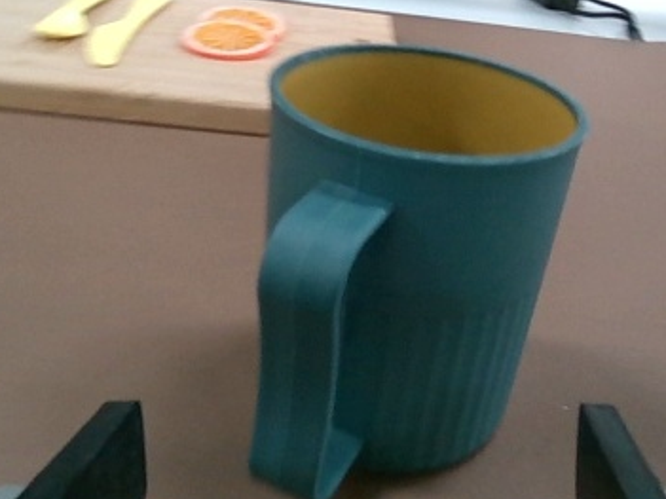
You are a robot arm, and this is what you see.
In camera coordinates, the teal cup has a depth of fifteen centimetres.
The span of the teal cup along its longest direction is twelve centimetres.
